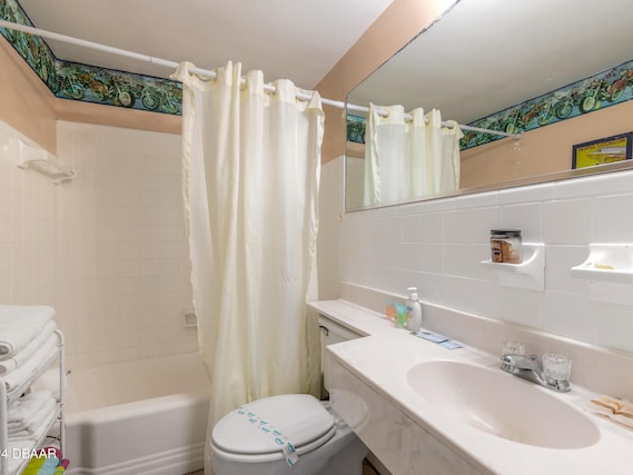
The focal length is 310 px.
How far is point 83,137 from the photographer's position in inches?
82.6

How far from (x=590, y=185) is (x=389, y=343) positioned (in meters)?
0.70

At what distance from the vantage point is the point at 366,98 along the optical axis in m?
1.64

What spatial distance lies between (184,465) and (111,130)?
2094mm

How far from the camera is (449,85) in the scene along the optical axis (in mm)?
1224

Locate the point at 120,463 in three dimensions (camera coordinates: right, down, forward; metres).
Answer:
(-0.88, 1.02, 1.42)

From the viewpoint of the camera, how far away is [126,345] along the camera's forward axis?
7.20ft

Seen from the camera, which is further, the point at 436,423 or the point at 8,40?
the point at 8,40

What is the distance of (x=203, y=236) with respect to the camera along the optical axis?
1.45 metres

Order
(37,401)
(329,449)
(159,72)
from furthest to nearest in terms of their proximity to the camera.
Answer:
1. (159,72)
2. (329,449)
3. (37,401)

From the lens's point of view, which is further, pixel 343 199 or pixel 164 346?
pixel 164 346

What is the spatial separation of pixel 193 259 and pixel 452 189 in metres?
1.14

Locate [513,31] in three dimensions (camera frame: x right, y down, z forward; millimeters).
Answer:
(634, -661, 981)

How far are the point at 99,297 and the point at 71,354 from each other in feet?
1.26

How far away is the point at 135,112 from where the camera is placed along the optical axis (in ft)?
7.30

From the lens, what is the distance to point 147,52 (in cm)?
194

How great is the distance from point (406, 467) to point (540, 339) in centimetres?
48

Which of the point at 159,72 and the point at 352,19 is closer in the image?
the point at 352,19

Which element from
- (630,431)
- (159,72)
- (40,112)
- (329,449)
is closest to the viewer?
(630,431)

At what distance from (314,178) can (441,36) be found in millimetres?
820

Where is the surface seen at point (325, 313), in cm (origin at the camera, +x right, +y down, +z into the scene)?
(4, 36, 147)

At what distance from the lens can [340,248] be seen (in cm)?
185

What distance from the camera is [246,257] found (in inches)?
58.1
